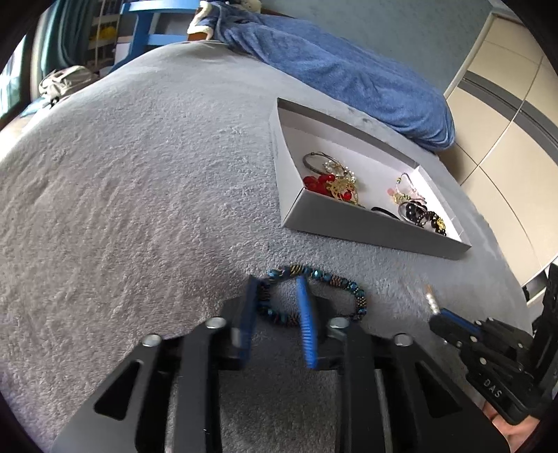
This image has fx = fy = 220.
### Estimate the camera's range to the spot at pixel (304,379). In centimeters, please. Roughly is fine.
Around 9 centimeters.

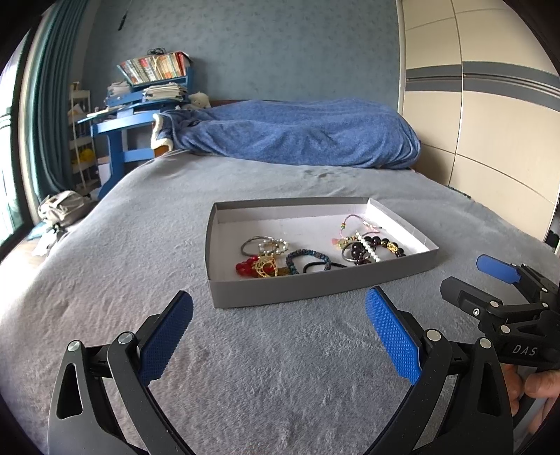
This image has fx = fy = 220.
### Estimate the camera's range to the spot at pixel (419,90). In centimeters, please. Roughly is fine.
Around 131 centimeters.

